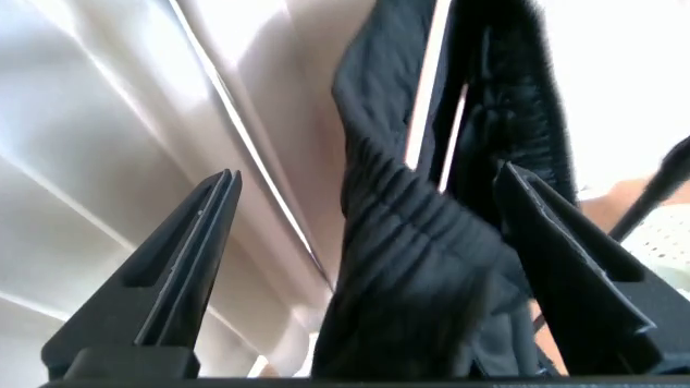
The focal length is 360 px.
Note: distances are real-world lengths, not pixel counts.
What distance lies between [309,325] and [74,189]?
0.763m

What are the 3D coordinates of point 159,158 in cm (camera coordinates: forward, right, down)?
(46.2, -24.3, -4.7)

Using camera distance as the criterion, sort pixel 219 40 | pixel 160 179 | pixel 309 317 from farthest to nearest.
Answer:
pixel 309 317, pixel 160 179, pixel 219 40

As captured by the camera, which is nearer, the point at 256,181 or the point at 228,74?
the point at 228,74

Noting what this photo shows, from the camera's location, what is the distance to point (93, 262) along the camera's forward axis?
51.0cm

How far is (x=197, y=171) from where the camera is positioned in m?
0.501

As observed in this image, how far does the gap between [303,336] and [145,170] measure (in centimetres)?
77.6

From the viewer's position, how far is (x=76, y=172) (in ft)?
1.347

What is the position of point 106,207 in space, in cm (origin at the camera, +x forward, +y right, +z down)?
(46.0, -31.4, 1.8)

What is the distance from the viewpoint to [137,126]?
0.420 metres

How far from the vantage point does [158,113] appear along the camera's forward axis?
1.377 ft

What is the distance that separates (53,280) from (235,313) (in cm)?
35.2

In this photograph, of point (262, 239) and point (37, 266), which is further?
point (262, 239)

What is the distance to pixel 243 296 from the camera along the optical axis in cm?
76.0

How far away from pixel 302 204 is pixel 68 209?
0.333m

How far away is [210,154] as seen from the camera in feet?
1.587

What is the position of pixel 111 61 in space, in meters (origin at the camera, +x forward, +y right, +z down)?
(0.361, -0.241, -0.137)

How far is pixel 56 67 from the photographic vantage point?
336mm

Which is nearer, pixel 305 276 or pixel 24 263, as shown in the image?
pixel 24 263

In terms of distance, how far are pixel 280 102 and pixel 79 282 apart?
0.408 m

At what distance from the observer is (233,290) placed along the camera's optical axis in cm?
72.4

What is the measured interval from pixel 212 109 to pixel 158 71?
0.240 feet

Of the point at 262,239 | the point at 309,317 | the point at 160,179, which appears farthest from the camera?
the point at 309,317
